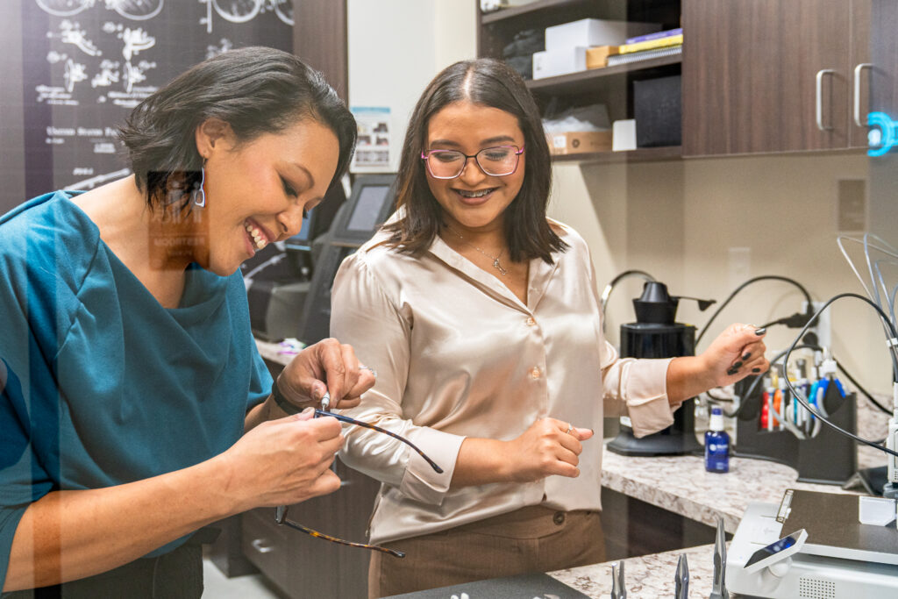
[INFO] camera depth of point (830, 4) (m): 3.50
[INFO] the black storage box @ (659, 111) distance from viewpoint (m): 3.64
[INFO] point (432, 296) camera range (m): 2.85
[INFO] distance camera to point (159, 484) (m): 2.52
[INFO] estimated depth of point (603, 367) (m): 3.06
